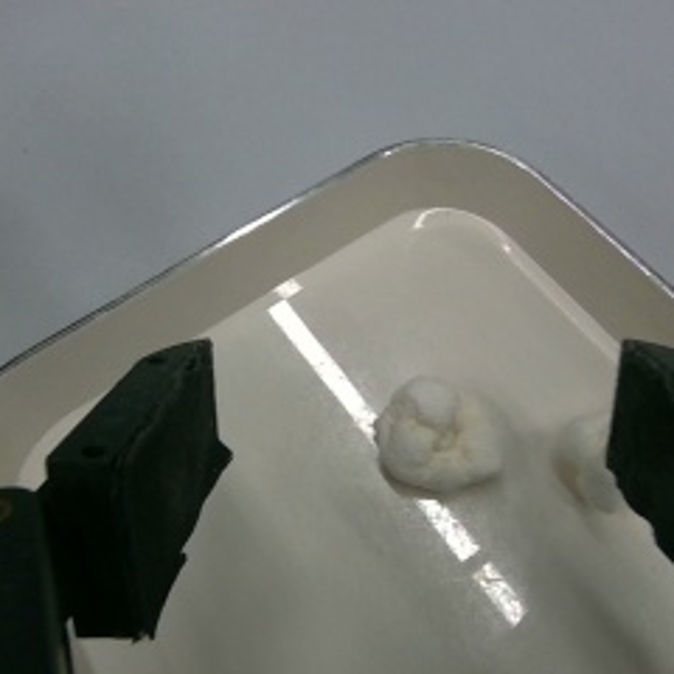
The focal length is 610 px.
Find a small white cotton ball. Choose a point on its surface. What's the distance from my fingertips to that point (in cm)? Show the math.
Where the fingertips would meet: pixel (409, 372), depth: about 11.2 cm
Small white cotton ball: pixel (439, 428), depth: about 12.2 cm
Forward = object depth - fingertip depth = 12.2 - 11.2 = 1.0 cm
Right of the fingertips: about 0.7 cm
Down from the fingertips: about 1.2 cm
Straight-line distance = sqrt(forward^2 + right^2 + down^2) = sqrt(1.0^2 + 0.7^2 + 1.2^2) = 1.7 cm
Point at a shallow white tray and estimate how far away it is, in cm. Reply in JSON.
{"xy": [433, 268], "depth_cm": 15.5}
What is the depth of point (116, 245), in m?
0.166
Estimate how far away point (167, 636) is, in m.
0.119
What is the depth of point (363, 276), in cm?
15.5
